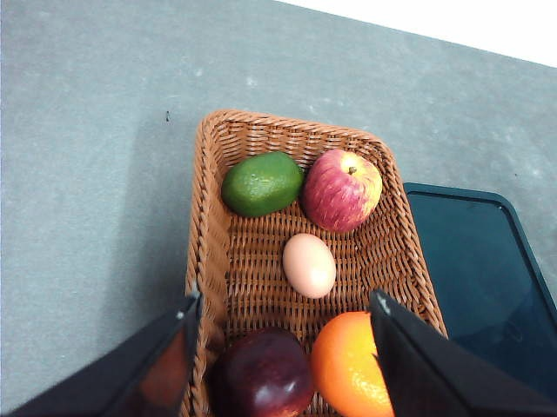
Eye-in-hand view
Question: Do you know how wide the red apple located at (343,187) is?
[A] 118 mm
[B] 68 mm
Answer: [B]

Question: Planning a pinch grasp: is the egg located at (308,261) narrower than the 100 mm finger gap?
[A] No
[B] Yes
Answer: [B]

